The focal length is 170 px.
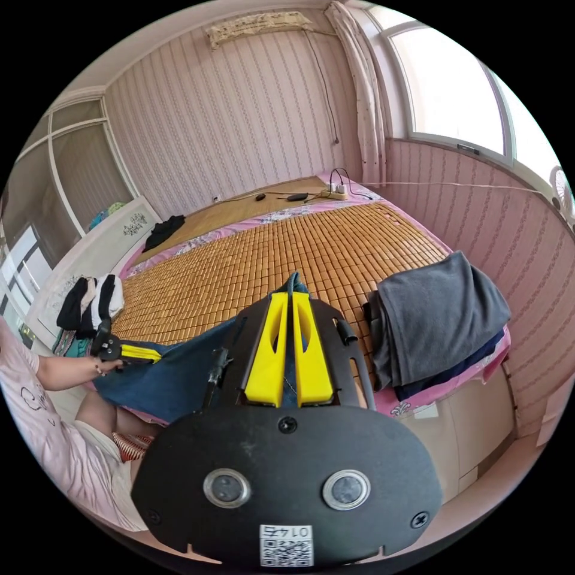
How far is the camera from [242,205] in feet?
4.221

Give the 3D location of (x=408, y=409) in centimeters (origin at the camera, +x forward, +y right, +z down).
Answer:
(24.3, 25.4, 24.4)

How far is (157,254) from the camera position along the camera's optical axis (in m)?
1.101

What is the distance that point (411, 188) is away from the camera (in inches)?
41.78

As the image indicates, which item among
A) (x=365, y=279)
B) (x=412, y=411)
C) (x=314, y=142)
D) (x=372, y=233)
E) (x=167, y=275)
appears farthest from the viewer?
(x=314, y=142)

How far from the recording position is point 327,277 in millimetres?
494

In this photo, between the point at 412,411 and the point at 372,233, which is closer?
the point at 412,411

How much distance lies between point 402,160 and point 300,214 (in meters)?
1.210

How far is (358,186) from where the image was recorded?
1024 millimetres

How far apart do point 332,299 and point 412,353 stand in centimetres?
24.1

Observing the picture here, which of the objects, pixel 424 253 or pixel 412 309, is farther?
pixel 424 253

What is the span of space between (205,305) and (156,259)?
91.1 cm

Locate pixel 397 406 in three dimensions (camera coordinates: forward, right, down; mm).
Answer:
(245, 219, 226)

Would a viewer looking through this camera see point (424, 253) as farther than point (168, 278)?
No

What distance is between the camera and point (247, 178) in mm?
1568

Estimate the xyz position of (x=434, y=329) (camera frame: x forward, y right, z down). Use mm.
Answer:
(222, 258, 63)

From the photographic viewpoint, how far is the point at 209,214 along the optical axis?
139.1 cm

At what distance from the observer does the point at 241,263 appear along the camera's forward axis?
663 millimetres

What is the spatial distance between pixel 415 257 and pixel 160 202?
2513 mm

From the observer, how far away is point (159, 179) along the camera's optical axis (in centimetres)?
135.9

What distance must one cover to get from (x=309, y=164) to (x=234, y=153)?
0.810 m

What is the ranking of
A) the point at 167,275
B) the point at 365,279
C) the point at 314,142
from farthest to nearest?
the point at 314,142
the point at 167,275
the point at 365,279

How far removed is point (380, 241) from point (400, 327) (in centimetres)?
42.0
